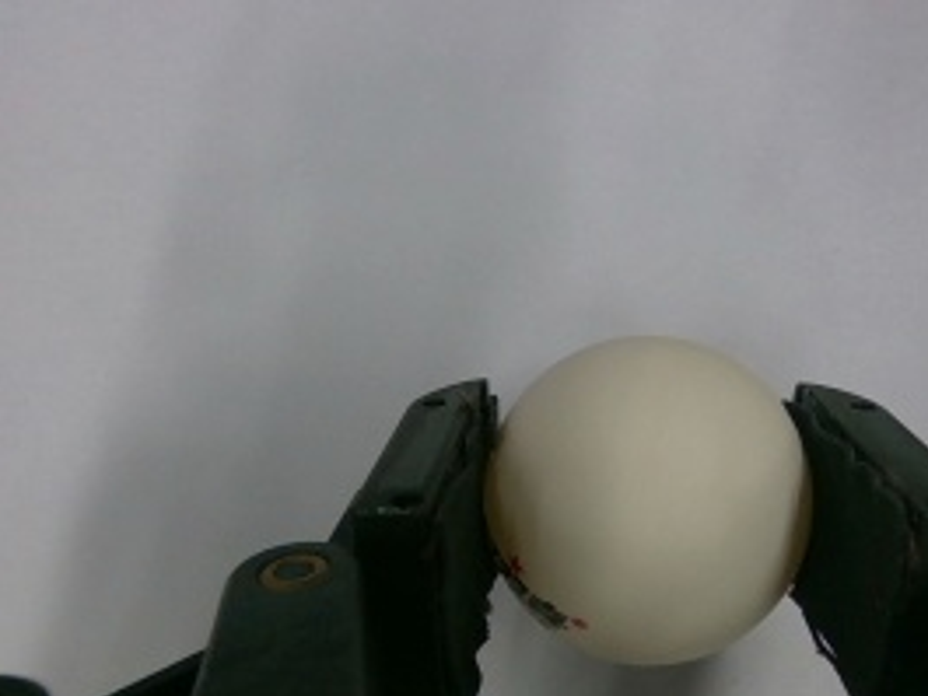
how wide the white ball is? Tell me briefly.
My estimate is 0.03m.
